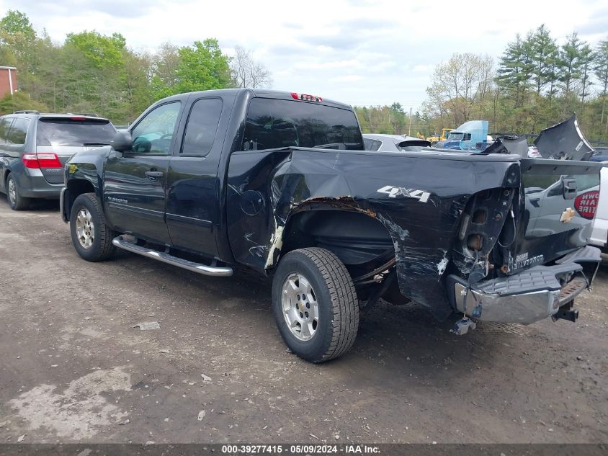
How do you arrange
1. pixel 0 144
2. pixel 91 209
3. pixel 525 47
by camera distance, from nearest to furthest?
pixel 91 209 → pixel 0 144 → pixel 525 47

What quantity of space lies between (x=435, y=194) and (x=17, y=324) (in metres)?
3.64

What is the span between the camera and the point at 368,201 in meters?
3.21

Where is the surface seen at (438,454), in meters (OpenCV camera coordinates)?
(0.73, 1.22, 2.67)

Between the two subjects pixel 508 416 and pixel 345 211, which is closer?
pixel 508 416

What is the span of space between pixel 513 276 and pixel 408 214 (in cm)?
79

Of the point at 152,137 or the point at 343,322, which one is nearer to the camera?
the point at 343,322

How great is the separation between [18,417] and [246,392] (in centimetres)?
135

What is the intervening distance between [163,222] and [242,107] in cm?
145

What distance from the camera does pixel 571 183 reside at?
3458 mm

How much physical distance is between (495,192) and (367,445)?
159 centimetres

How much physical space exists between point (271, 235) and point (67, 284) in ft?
9.07

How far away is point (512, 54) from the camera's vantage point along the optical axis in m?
47.8

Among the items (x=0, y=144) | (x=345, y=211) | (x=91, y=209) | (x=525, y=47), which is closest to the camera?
(x=345, y=211)

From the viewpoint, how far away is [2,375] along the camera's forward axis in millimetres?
3382

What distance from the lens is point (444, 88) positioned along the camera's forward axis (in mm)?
54771

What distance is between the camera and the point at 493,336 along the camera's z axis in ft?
14.1

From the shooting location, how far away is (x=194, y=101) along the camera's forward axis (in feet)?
15.4

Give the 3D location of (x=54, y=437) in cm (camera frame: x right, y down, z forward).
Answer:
(-138, 116, 273)

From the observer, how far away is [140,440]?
2725 millimetres

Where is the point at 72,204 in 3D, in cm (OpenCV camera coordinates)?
(-303, -30, 646)

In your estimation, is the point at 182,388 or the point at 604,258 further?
the point at 604,258

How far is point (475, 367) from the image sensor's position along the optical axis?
12.2 ft
